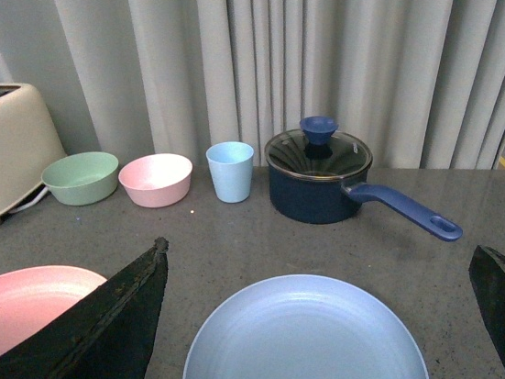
What's the along-axis gap between the gripper tips and the light blue plate at (x=303, y=335)?
=> 16.9 centimetres
